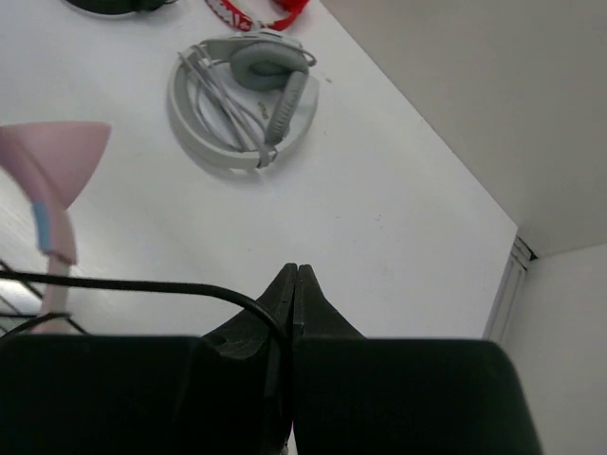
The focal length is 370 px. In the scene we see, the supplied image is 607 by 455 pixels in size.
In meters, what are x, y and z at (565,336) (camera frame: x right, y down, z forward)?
(0.451, 0.200, 0.654)

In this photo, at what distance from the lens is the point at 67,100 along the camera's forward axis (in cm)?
44.5

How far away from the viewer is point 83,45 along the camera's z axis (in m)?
0.475

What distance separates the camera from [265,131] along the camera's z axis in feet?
1.873

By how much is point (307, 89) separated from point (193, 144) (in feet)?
0.570

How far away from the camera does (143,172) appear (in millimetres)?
463

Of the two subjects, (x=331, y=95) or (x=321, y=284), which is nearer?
(x=321, y=284)

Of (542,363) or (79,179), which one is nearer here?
(79,179)

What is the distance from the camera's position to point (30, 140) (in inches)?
6.66

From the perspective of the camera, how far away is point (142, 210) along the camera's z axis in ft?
1.472

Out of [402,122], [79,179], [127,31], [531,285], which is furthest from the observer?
[531,285]

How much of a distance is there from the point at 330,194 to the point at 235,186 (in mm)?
157

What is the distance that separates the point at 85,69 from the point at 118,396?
0.555 m

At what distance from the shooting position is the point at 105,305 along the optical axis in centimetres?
40.0

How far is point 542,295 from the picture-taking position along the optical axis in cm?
76.7

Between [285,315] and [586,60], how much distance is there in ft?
2.309

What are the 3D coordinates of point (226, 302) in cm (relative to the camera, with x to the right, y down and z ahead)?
(-10.7, 9.7, 46.3)

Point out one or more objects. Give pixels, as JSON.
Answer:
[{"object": "cable", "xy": [142, 286]}]
